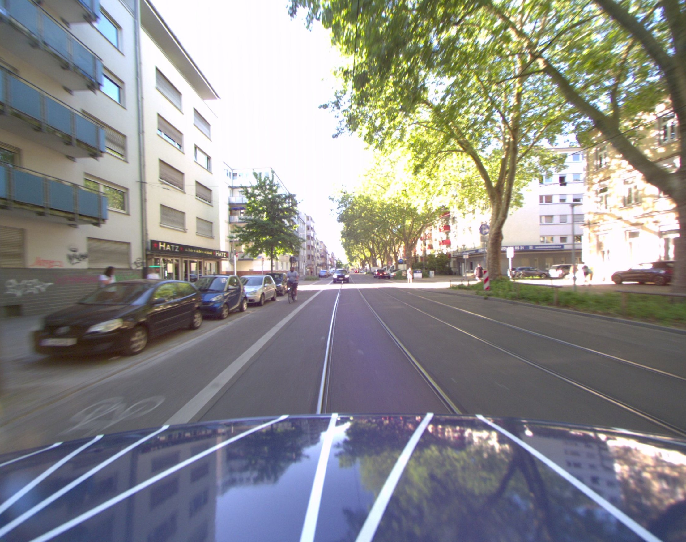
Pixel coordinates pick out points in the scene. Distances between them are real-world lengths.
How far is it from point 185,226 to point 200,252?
2088 mm

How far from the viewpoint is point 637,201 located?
21255 mm

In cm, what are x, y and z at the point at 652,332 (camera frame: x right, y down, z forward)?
(763, 151, 715)

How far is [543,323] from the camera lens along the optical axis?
8.48 meters

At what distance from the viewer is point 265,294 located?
45.3 feet

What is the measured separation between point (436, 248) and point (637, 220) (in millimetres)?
45643

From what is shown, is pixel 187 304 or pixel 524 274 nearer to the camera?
pixel 187 304

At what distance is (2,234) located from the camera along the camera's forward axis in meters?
8.94

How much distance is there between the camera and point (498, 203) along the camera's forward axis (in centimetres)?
1960

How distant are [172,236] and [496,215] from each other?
71.0 feet

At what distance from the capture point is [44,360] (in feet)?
15.1

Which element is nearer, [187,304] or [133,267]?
[187,304]

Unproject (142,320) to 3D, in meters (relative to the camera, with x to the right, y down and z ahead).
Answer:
(-4.10, 1.00, 5.63)

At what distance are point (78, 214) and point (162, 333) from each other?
766 cm

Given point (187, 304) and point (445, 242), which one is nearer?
point (187, 304)

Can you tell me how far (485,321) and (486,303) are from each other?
16.7ft

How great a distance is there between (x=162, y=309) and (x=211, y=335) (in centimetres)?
216

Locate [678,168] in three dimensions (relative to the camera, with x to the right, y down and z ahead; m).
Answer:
(9.91, -3.01, 8.63)

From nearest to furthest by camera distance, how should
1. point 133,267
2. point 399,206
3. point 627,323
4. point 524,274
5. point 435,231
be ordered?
point 627,323 → point 133,267 → point 524,274 → point 399,206 → point 435,231

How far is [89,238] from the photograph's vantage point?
1194 cm

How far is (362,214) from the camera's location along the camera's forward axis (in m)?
47.7

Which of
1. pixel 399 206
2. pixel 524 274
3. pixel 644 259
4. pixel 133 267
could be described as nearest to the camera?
pixel 133 267

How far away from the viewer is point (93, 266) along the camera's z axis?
40.3 ft
